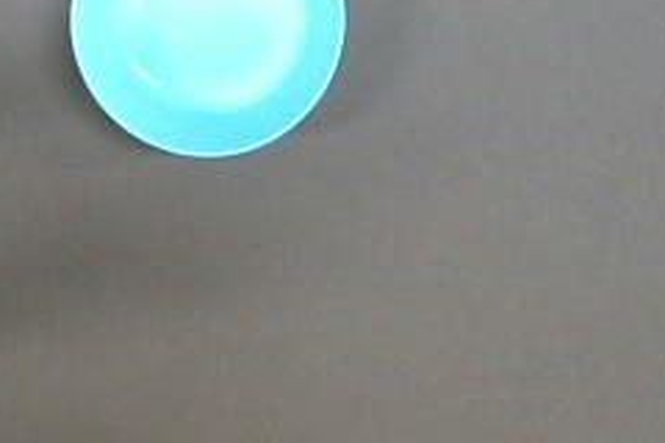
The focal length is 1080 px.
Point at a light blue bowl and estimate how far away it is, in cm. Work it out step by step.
Position in the image: (209, 20)
Opposite edges: (70, 19), (342, 19)
Apparent size = 342 - 70 = 272 px
Real size ~ 12.3 cm
Depth = focal length * real size / apparent size = 1080 * 12.3 / 272 = 48.8 cm
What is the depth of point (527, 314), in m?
0.536
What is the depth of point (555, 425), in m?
0.547
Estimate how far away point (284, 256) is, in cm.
53.3
